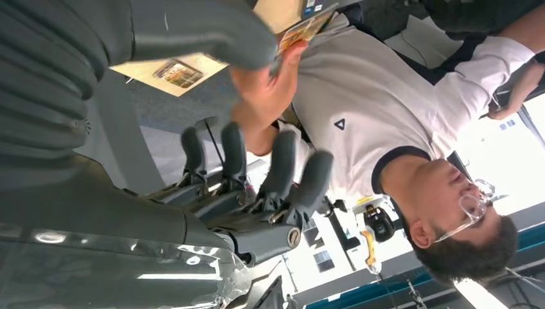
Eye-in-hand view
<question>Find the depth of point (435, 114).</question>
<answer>670 millimetres from the camera.</answer>
